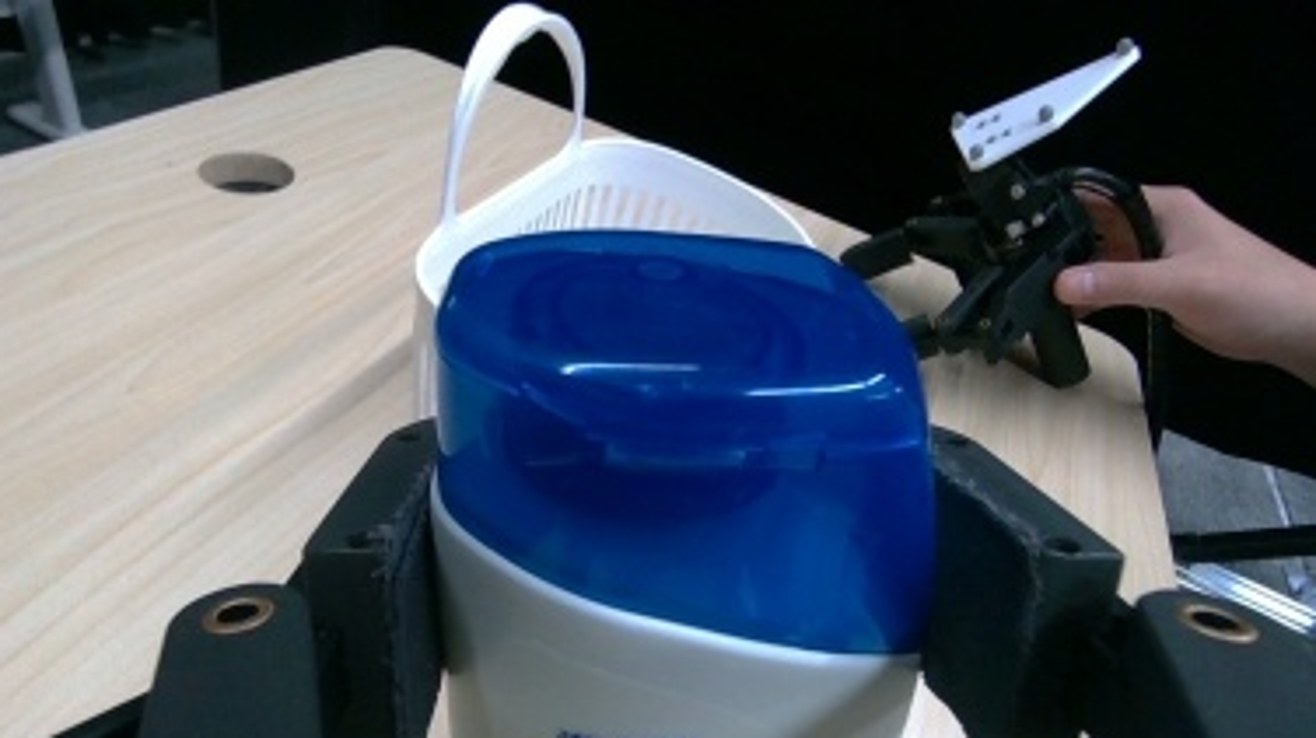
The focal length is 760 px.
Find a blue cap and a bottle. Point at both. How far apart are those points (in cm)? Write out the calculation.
Blue cap: pixel (684, 428), depth: about 6.6 cm
Bottle: pixel (684, 494), depth: about 6.8 cm
Offset in the image plane: about 0.6 cm
Depth offset = 6.8 - 6.6 = 0.2 cm
Total distance = sqrt(offset in the image plane^2 + depth offset^2) = sqrt(0.6^2 + 0.2^2) = 0.6 cm
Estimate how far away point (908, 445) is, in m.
0.073
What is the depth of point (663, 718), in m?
0.074
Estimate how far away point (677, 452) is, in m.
0.067
